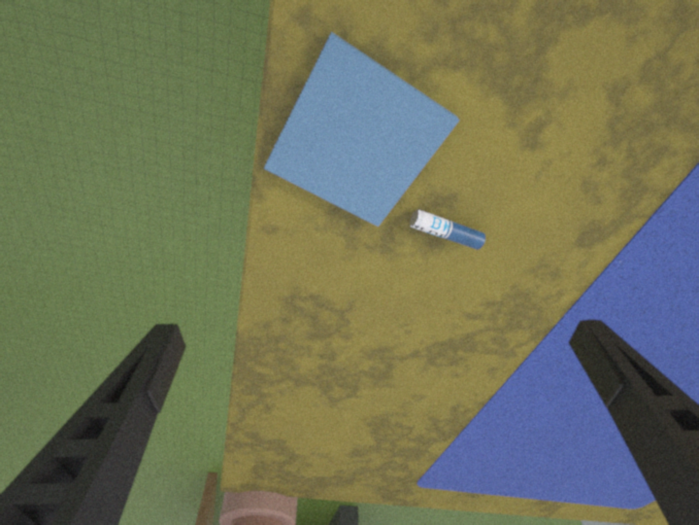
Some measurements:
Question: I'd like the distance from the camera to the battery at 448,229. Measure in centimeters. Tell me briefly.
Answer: Around 22.1 cm.

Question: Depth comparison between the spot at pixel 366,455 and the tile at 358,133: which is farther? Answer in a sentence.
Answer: The spot at pixel 366,455 is more distant.

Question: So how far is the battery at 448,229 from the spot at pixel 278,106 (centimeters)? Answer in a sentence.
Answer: I get 11.1 cm.

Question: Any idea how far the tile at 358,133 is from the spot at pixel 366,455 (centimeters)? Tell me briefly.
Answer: About 34.1 cm apart.

